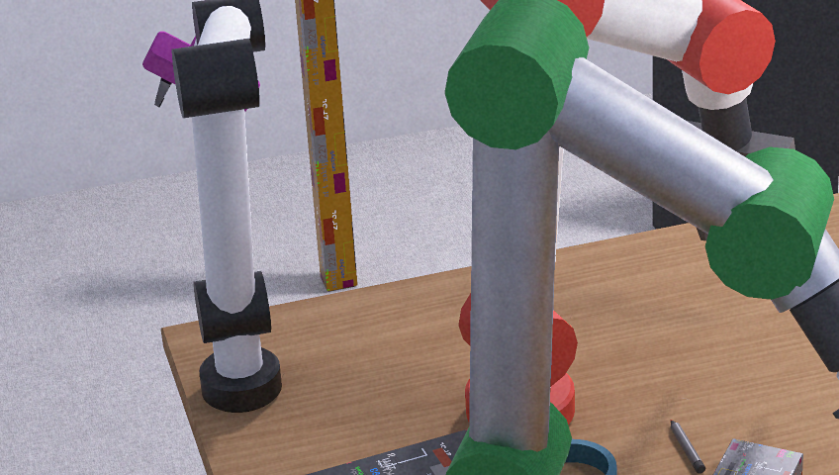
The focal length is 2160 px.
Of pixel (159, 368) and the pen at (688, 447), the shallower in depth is the pen at (688, 447).
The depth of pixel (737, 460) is 7 ft.
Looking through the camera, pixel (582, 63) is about 6 ft away.
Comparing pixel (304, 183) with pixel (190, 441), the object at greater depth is pixel (304, 183).
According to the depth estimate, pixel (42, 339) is 14 ft from the camera.
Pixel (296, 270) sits 14 ft from the camera.
